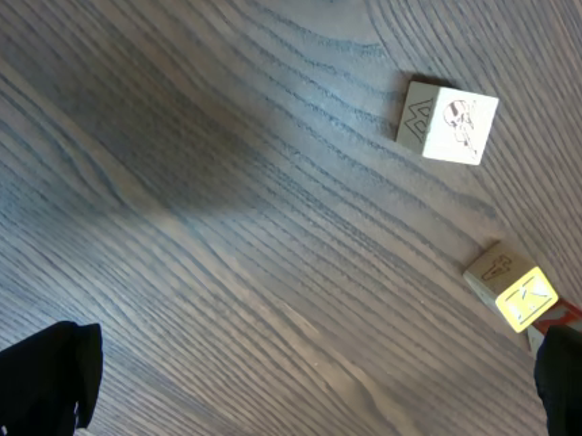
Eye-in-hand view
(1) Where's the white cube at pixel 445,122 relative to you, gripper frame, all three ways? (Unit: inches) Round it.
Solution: Right: 2 inches / up: 1 inch / forward: 4 inches
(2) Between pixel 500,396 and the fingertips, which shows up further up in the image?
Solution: The fingertips
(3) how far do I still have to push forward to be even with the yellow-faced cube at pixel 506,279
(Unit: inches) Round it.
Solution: 5 inches
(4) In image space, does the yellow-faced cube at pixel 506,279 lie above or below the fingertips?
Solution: Above
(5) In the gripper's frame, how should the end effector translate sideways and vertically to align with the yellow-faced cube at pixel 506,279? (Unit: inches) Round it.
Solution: Right: 4 inches / down: 3 inches
